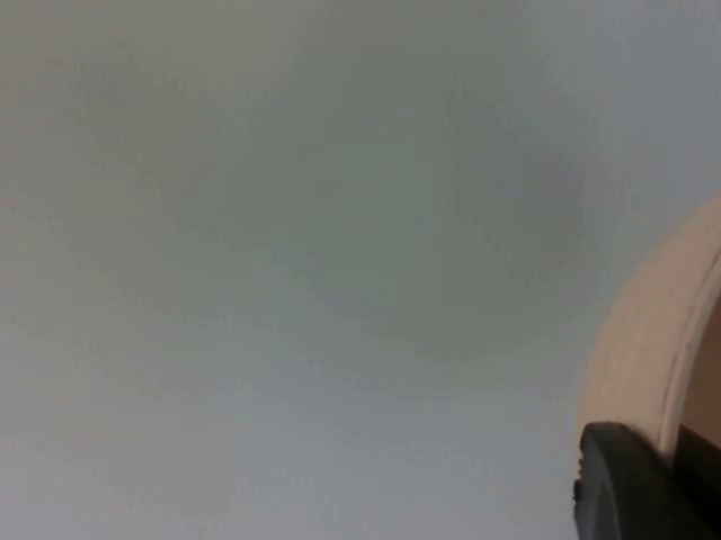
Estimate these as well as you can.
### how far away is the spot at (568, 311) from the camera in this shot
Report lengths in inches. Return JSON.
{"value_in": 12.2}

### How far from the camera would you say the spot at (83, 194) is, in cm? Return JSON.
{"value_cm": 26.6}

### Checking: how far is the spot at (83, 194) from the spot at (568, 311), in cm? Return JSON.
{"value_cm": 20.9}

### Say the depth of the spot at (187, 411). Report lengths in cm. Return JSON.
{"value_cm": 27.3}

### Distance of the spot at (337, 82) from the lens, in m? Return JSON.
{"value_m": 0.290}

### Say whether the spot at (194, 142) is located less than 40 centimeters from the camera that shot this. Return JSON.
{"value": true}

